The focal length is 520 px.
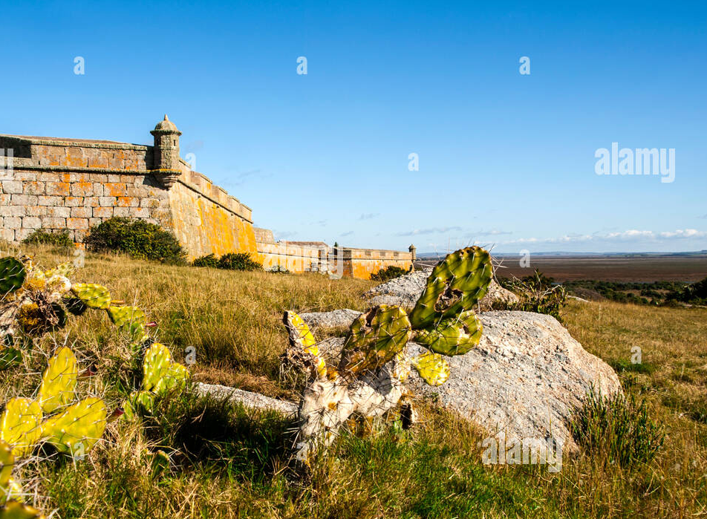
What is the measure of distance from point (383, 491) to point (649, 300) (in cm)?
2455

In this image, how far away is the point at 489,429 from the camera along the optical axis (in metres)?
4.18

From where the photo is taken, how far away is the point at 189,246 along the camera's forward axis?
17.3m

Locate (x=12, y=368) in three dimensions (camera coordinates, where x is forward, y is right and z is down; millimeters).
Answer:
(3015, -2128, 679)

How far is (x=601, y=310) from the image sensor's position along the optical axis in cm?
1526

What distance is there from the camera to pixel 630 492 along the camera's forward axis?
332 cm

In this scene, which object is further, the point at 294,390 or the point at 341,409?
the point at 294,390

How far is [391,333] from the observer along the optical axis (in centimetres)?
279

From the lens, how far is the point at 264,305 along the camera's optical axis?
6.82 meters

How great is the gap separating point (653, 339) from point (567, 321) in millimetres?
1612

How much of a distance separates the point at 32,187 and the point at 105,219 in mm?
2360

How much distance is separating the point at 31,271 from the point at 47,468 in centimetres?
163

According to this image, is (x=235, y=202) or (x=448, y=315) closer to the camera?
(x=448, y=315)

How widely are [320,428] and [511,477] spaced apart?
1372 mm

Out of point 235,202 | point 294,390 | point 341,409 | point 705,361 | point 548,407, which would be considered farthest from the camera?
point 235,202

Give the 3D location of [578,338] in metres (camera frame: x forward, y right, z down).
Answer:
(9.89, 4.09, 1.46)

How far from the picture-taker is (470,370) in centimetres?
524

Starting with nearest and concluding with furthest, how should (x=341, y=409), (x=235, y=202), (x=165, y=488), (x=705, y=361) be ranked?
(x=165, y=488), (x=341, y=409), (x=705, y=361), (x=235, y=202)

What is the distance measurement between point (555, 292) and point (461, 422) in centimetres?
783

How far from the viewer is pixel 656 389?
7020 millimetres

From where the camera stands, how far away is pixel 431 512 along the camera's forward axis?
97.8 inches

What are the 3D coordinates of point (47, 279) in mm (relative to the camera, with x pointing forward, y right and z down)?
(3270, -2035, 130)

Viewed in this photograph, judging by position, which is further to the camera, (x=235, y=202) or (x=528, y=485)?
(x=235, y=202)
